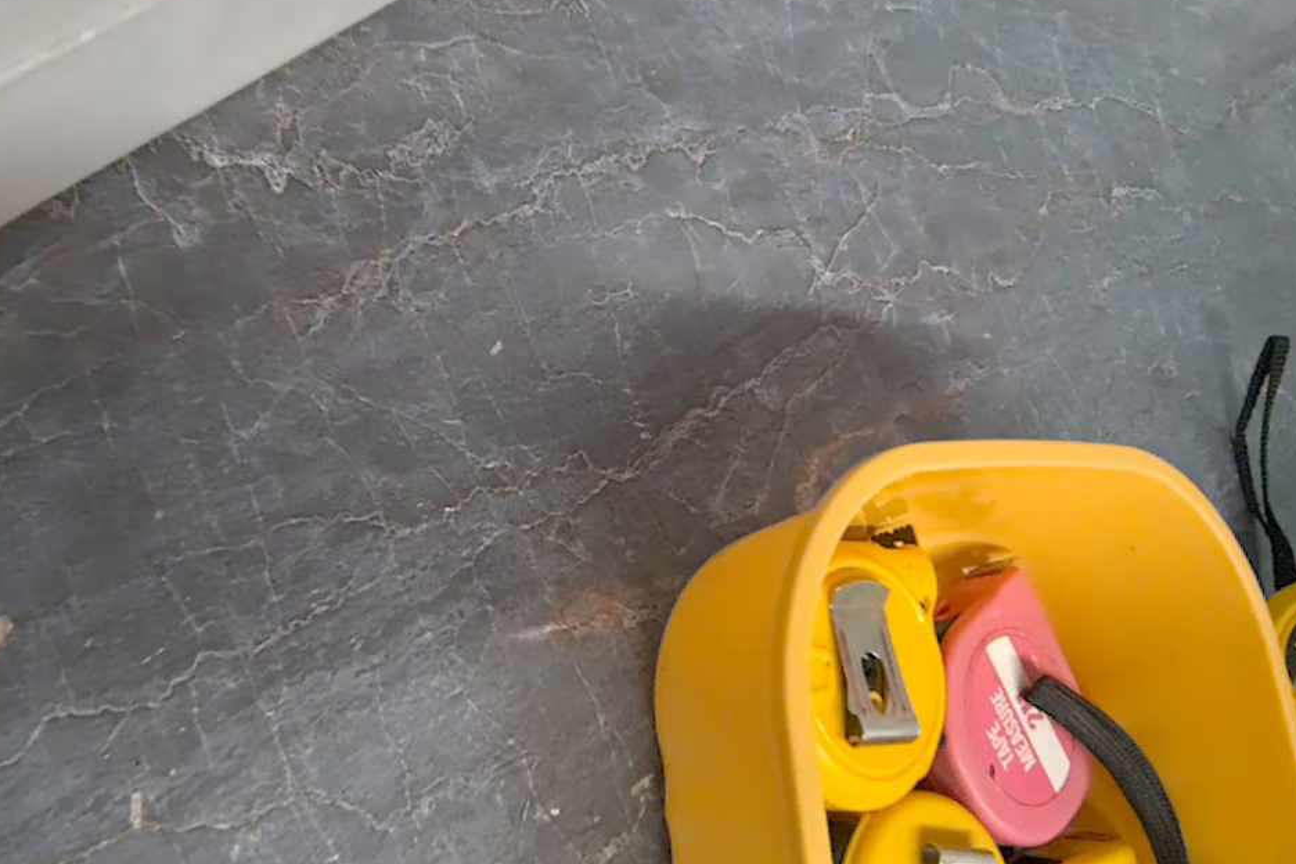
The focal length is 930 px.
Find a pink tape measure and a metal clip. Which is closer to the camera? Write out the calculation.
Pink tape measure: at (1010, 763), depth ≈ 24.2 cm
Metal clip: at (871, 677), depth ≈ 21.9 cm
Depths: 21.9 < 24.2
Closer to the camera: metal clip
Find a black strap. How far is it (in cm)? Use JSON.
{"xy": [1278, 342], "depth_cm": 39.6}
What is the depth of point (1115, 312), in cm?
35.5
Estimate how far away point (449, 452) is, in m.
0.217
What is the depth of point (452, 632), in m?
0.207
